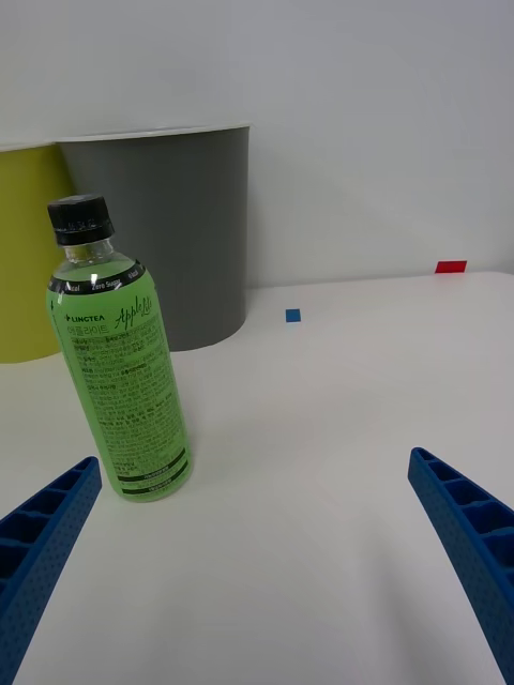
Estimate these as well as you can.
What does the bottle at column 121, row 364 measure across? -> approximately 2.4 inches
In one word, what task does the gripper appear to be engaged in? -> Grasping
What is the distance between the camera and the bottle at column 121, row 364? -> approximately 9.6 inches
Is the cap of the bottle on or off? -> The cap is on the bottle.
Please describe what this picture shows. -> A green-labelled bottle with a black cap stands on a white surface between two blue gripper fingers, with a grey and a yellow-green rounded container behind it.
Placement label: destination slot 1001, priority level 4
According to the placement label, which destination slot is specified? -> Slot 1001
